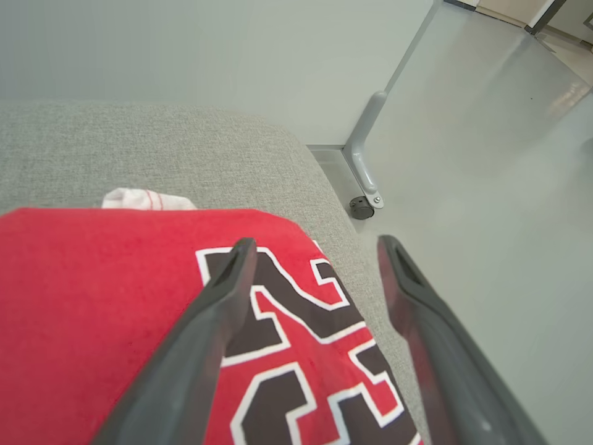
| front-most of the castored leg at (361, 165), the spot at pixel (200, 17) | spot at pixel (200, 17) |
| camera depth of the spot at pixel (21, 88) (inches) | 17.7 |
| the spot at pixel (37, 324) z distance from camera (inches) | 3.7 |
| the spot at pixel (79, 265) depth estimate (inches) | 4.3 |
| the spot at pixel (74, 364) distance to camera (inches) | 3.7 |
